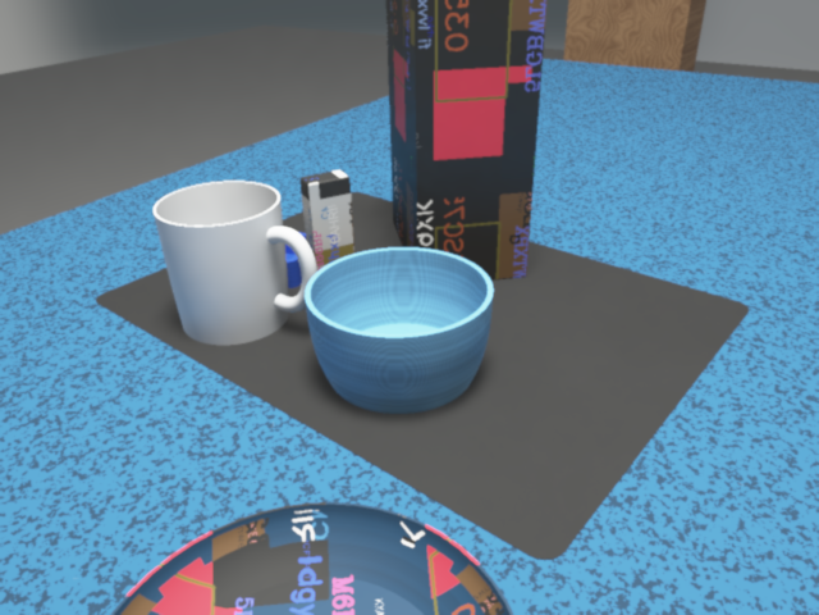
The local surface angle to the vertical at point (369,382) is 9 deg.
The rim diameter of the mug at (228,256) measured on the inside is 7.5 cm.
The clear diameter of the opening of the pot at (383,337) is 10.1 cm.
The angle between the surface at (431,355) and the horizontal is 88 deg.
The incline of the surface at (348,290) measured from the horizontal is 85 deg.
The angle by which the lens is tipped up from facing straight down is 60 deg.
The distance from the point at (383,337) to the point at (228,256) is 12.5 cm.
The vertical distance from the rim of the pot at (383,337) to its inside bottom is 5.0 cm.
